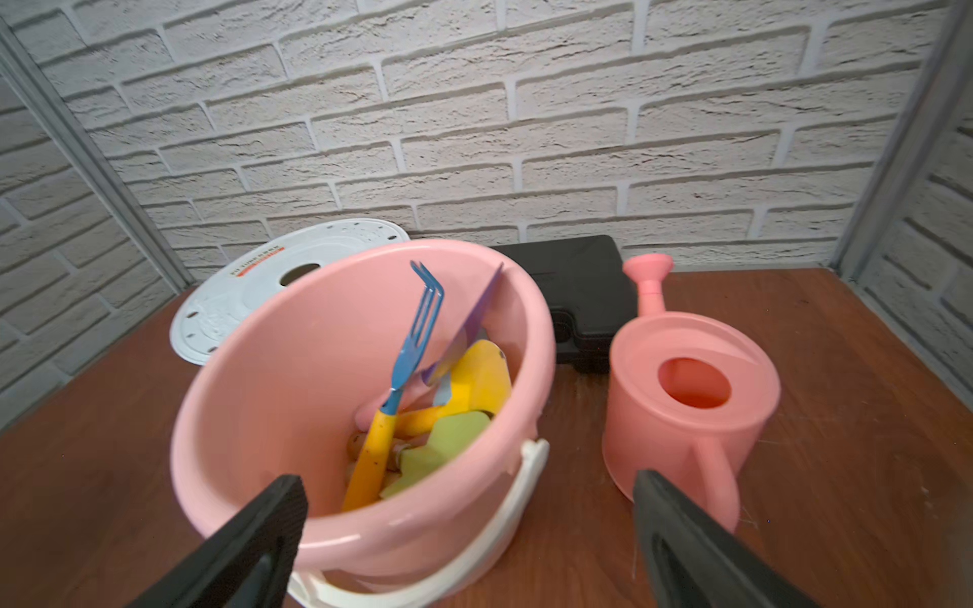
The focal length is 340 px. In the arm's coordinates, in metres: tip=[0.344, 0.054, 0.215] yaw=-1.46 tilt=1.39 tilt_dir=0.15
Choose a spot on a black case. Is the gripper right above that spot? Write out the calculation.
Black case: pixel (586, 286)
Going straight down, the gripper lands: below the image
Gap right in the image ≈ 0.101 m
Gap up in the image ≈ 0.276 m
Image right, in the arm's axes = (cos(yaw), sin(yaw)) = (cos(-1.46), sin(-1.46)) = (0.111, -0.994)
Image up, in the arm's axes = (-sin(yaw), cos(yaw)) = (0.994, 0.111)
Move = gap right × image right + gap up × image up = 0.101 × (0.111, -0.994) + 0.276 × (0.994, 0.111) = (0.286, -0.070) m
New position = tip + move = (0.344, 0.054) + (0.286, -0.070) = (0.630, -0.016) m
Length of the move = √(0.286² + (-0.070)²) = 0.294 m
Lined up (within 0.02 m)? 0.294 ≥ 0.02, so no
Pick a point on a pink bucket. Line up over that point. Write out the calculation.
Pink bucket: pixel (265, 421)
Going straight down, the gripper lands: below the image
Gap right in the image ≈ -0.160 m
Gap up in the image ≈ 0.093 m
Image right, in the arm's axes = (cos(yaw), sin(yaw)) = (cos(-1.46), sin(-1.46)) = (0.111, -0.994)
Image up, in the arm's axes = (-sin(yaw), cos(yaw)) = (0.994, 0.111)
Move = gap right × image right + gap up × image up = -0.160 × (0.111, -0.994) + 0.093 × (0.994, 0.111) = (0.075, 0.169) m
New position = tip + move = (0.344, 0.054) + (0.075, 0.169) = (0.419, 0.223) m
Length of the move = √(0.075² + 0.169²) = 0.185 m
Already lined up (within 0.02 m)? 0.185 ≥ 0.02, so no
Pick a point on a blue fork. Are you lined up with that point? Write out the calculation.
Blue fork: pixel (370, 467)
Going straight down, the gripper lands: below the image
Gap right in the image ≈ -0.103 m
Gap up in the image ≈ 0.085 m
Image right, in the arm's axes = (cos(yaw), sin(yaw)) = (cos(-1.46), sin(-1.46)) = (0.111, -0.994)
Image up, in the arm's axes = (-sin(yaw), cos(yaw)) = (0.994, 0.111)
Move = gap right × image right + gap up × image up = -0.103 × (0.111, -0.994) + 0.085 × (0.994, 0.111) = (0.073, 0.112) m
New position = tip + move = (0.344, 0.054) + (0.073, 0.112) = (0.417, 0.166) m
Length of the move = √(0.073² + 0.112²) = 0.134 m
Lined up (within 0.02 m)? 0.134 ≥ 0.02, so no
